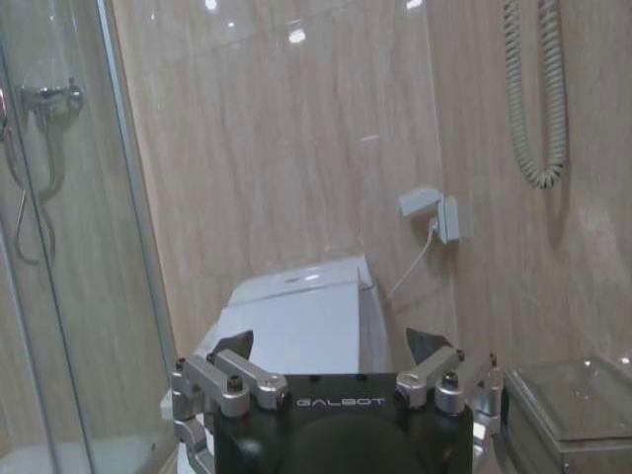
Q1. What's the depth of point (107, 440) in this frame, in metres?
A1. I'd say 0.998 metres.

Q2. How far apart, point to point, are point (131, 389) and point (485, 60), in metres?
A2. Roughly 1.283 metres in a straight line.

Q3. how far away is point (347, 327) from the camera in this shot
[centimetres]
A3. It's about 73.2 centimetres away.

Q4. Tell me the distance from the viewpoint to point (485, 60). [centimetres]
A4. About 62.5 centimetres.

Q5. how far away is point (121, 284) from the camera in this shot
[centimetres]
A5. It's about 114.5 centimetres away.

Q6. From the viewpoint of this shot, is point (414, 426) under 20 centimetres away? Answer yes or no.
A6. yes

